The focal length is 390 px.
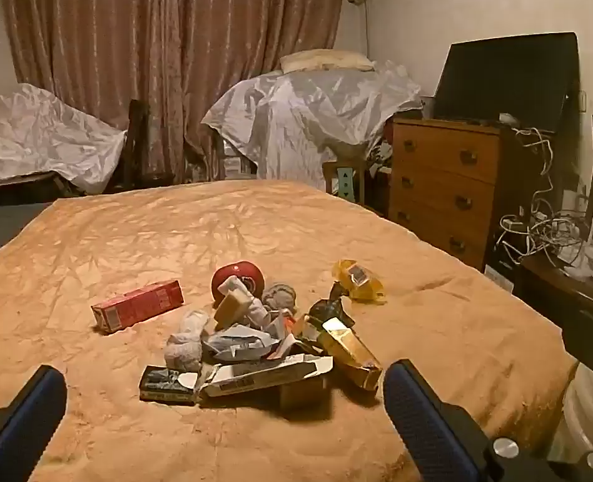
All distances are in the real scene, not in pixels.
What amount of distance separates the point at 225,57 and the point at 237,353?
2.68m

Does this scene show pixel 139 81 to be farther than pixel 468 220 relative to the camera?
Yes

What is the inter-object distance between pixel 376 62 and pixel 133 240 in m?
2.33

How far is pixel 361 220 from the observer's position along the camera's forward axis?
1.07m

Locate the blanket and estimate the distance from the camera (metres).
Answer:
(161, 238), 0.918 metres

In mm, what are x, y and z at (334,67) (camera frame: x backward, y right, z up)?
(-2478, 305, 1200)

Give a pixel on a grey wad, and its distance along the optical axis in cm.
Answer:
[278,297], 55.1 cm

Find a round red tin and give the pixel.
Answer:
(244, 273)

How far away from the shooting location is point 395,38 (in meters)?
2.49

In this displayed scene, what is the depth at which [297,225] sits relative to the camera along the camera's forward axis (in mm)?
1051

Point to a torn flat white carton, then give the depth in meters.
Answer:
(268, 382), 0.362 meters

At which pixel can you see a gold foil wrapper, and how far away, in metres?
(352, 350), 0.396 metres

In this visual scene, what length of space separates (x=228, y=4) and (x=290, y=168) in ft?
4.73

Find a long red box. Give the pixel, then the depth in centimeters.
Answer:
(137,307), 51.8 centimeters

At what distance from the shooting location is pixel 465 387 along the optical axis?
0.41m

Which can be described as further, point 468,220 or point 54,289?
point 468,220

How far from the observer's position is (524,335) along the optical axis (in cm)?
49.9

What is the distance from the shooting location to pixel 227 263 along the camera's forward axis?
776 millimetres

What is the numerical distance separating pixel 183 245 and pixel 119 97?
212.7 cm

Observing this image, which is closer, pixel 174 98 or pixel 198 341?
pixel 198 341

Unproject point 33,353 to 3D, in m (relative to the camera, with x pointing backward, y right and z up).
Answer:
(-0.411, -0.351, -0.152)

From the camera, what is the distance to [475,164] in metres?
1.44

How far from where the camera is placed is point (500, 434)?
0.35m
